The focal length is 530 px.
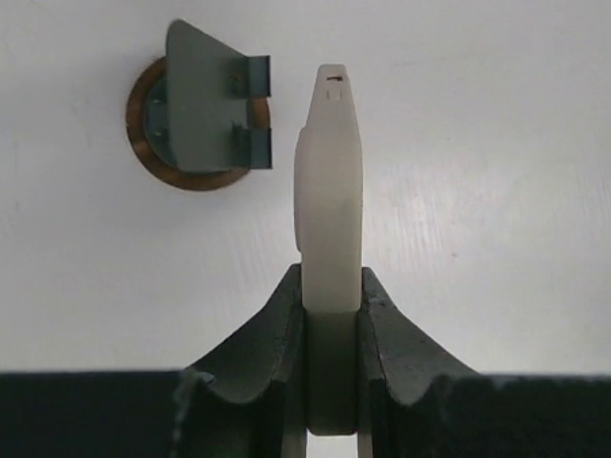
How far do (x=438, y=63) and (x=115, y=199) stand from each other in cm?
24.1

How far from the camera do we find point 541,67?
37.4 cm

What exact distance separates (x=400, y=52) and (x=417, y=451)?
1.158 ft

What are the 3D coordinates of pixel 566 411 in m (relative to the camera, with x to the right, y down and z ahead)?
(0.016, 0.011, 0.032)

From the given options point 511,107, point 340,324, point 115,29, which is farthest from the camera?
point 511,107

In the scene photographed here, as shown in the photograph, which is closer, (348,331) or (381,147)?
(348,331)

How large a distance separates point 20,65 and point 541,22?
0.358 metres

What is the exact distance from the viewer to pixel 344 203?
10.7 centimetres

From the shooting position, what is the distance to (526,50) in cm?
37.2

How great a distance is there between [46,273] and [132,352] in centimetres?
7.7

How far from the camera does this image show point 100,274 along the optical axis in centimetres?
36.4

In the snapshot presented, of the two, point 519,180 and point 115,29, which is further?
point 519,180

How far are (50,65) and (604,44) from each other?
39.0 centimetres

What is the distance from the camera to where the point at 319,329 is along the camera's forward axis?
0.114m

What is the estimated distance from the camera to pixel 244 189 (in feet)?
1.201

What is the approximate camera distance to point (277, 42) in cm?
36.0

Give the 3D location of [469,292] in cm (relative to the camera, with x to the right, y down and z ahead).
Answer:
(12.0, 4.6, 38.3)

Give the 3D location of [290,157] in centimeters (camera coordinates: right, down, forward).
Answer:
(-1.0, -4.9, 36.7)

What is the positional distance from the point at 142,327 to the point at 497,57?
0.313 metres

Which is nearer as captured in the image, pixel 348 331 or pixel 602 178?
pixel 348 331

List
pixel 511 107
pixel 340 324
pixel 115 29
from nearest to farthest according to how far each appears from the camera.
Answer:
1. pixel 340 324
2. pixel 115 29
3. pixel 511 107

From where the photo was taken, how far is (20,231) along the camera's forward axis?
358 millimetres

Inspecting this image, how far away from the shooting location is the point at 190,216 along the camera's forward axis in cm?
36.5
